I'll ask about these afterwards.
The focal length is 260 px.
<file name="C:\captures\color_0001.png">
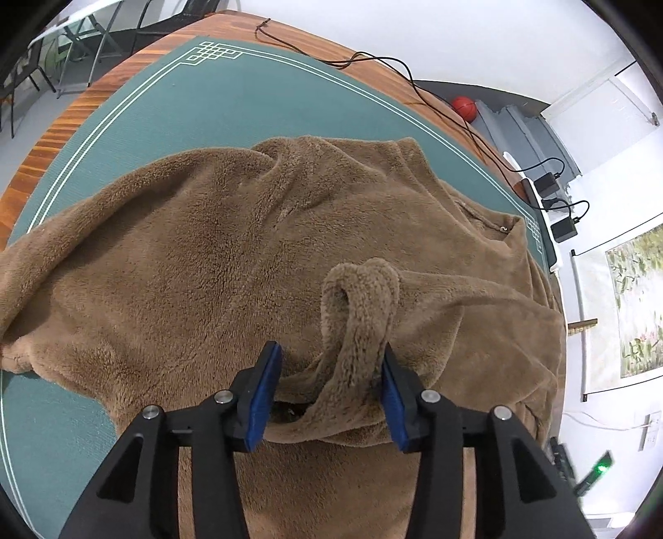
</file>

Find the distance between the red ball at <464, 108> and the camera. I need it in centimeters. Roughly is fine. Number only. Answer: 129
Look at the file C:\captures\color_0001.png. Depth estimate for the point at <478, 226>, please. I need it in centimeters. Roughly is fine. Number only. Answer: 28
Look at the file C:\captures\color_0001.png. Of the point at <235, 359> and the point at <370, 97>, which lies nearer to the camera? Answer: point at <235, 359>
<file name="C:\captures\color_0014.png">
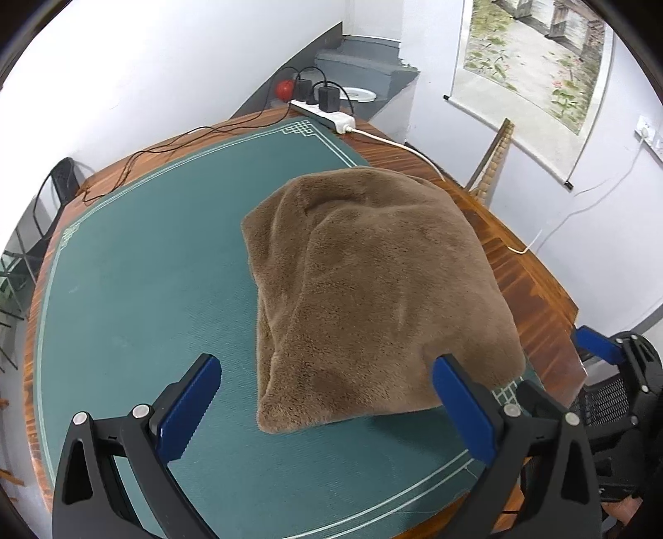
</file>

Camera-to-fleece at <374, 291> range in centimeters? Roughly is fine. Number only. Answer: 22
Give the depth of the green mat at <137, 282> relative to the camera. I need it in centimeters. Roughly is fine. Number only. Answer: 32
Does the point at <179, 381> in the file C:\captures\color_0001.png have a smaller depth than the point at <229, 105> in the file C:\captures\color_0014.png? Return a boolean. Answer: True
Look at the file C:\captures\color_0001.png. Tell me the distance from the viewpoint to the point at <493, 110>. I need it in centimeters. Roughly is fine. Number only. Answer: 131
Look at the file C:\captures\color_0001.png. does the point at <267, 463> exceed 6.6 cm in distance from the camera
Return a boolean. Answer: True
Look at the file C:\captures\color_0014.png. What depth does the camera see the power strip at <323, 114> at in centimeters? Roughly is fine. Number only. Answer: 55
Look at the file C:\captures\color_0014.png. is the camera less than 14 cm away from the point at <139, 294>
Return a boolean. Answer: False
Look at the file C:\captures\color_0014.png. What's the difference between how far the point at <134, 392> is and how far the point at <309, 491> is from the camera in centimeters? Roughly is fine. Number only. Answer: 4
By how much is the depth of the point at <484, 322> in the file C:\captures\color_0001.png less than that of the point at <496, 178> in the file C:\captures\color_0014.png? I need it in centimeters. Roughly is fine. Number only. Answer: 80
